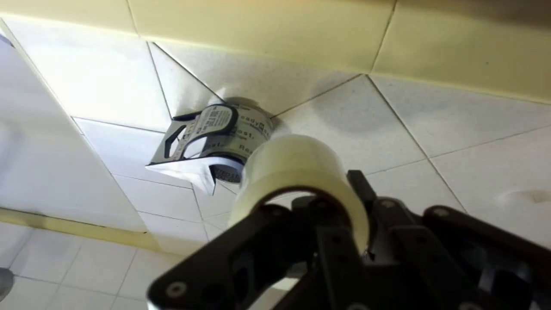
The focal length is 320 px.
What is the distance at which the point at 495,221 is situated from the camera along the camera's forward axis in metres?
0.337

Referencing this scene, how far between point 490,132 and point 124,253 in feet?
2.197

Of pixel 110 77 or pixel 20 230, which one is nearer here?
pixel 110 77

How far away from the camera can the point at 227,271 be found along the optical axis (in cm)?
9.0

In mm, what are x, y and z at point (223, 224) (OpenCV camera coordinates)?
(-81, 102, 472)

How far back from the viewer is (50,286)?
619 mm

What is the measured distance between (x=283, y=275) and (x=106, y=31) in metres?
0.196

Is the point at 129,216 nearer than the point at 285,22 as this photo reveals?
No

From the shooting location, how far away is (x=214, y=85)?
0.788ft

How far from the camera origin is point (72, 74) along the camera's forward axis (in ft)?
0.835

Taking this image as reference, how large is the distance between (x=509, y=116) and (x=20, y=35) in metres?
0.352

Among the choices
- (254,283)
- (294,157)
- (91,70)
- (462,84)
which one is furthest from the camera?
(91,70)

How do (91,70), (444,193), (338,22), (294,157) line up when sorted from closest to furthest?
(294,157) < (338,22) < (91,70) < (444,193)

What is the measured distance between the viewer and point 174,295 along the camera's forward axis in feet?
0.265

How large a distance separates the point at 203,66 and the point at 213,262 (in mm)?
167

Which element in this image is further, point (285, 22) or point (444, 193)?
point (444, 193)

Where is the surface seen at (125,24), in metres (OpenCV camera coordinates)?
(-0.098, -0.085, 0.204)

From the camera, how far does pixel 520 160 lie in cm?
25.5

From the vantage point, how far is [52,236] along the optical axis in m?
0.673

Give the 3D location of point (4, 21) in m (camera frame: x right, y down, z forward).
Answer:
(-0.191, -0.094, 0.221)

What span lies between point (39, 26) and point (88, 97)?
6.8 centimetres

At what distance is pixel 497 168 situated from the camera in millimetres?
268

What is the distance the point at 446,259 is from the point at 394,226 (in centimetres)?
2.2
